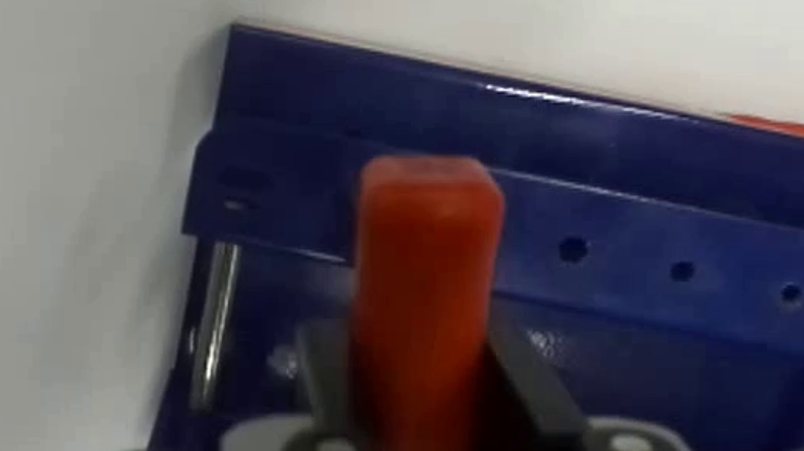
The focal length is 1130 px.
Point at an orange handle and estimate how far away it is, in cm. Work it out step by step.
Position in the image: (427, 277)
Edges: (352, 342), (482, 354)
Apparent size = √((482 - 352)² + (354 - 342)²) = 131 px
Actual size ≈ 1.7 cm
Distance from the camera = focal length × actual size / apparent size = 1130 × 1.7 / 131 = 14.7 cm
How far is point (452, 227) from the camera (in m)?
0.140
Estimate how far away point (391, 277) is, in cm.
14.5
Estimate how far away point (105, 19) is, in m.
0.325
